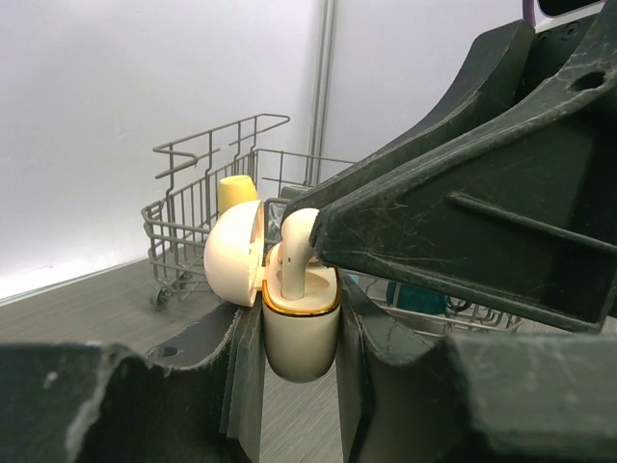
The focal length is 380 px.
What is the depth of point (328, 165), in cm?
104.0
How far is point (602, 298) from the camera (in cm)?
10.0
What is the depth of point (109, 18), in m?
0.563
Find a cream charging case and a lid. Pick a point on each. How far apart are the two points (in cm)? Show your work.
Cream charging case: at (301, 327), depth ~ 9.8 cm
Lid: at (234, 243), depth ~ 9.8 cm
Difference in the image plane ~ 2.8 cm
Depth difference = 9.8 - 9.8 = 0.0 cm
Distance = sqrt(difference in the image plane**2 + depth difference**2) = sqrt(2.8**2 + 0.0**2) = 2.8 cm
